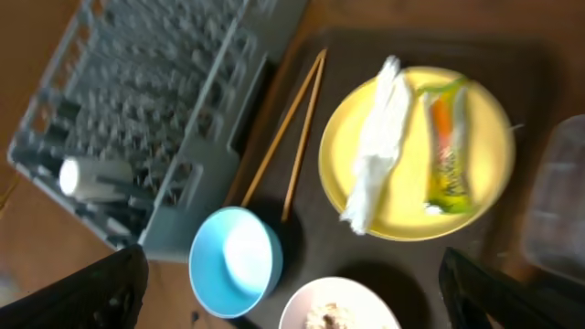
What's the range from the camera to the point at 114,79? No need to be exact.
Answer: 25 inches.
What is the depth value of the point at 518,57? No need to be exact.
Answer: 12 inches.
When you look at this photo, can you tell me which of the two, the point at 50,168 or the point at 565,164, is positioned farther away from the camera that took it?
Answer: The point at 50,168.
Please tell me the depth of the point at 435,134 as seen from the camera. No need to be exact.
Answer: 12 inches.
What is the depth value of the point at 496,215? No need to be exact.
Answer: 11 inches.
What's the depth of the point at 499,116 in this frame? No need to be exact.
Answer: 11 inches.
